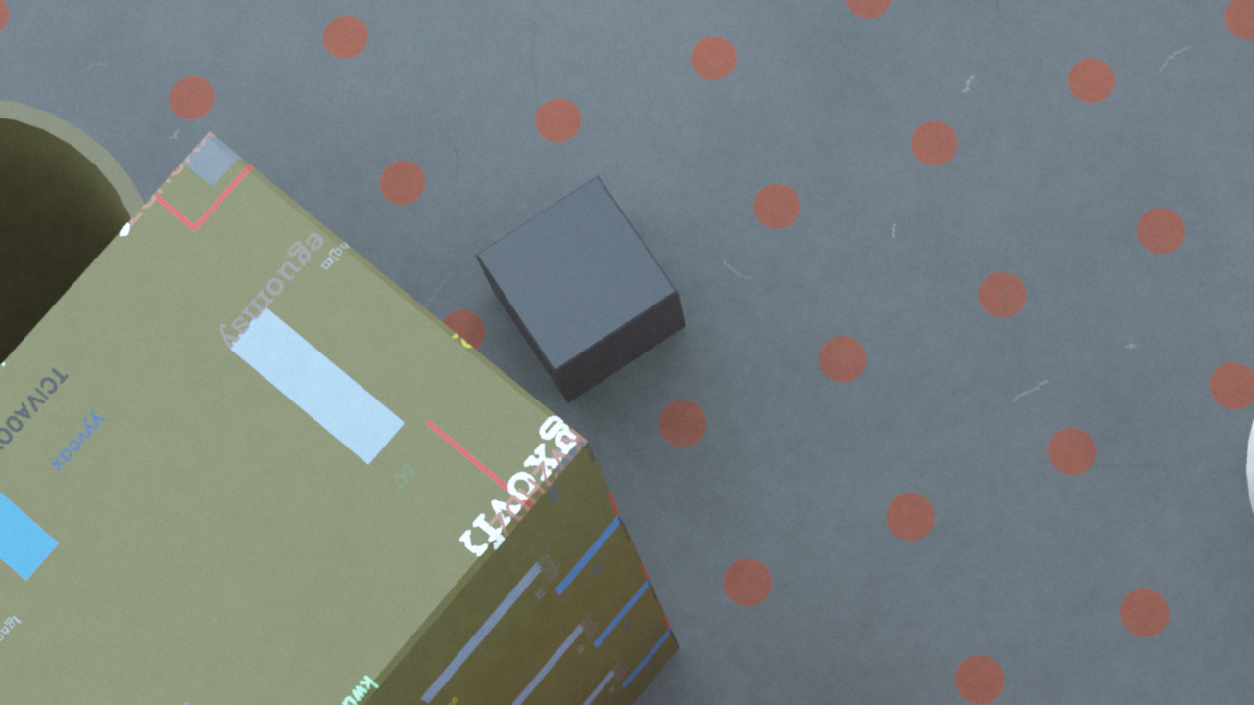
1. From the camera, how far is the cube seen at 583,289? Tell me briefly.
I'd estimate 19.6 in.
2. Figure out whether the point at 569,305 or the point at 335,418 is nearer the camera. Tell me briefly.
The point at 335,418 sits closer.
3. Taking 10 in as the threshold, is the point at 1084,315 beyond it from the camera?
yes
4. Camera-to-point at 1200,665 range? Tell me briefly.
It's roughly 19.7 in from the lens.
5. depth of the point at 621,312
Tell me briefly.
Close to 19.5 in.
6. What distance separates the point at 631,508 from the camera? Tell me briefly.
That's 20.3 in.
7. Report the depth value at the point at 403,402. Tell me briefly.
12.3 in, roughly.
